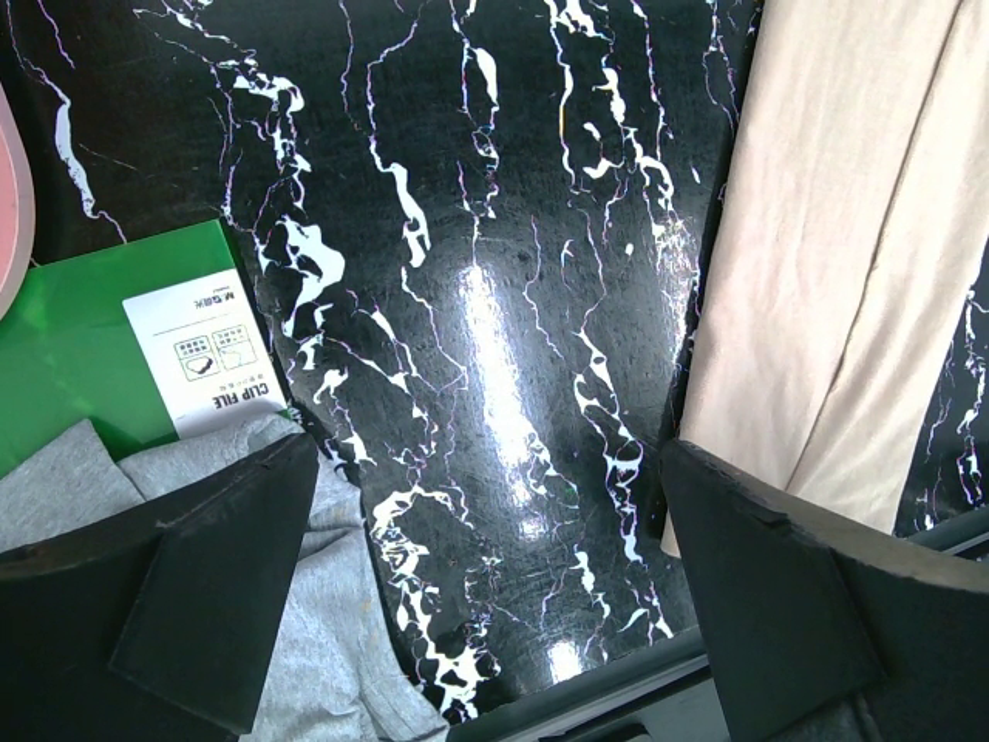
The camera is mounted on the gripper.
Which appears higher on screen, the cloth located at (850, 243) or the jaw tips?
the cloth located at (850, 243)
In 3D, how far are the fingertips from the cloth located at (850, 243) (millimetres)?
332
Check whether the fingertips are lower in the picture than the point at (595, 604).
no
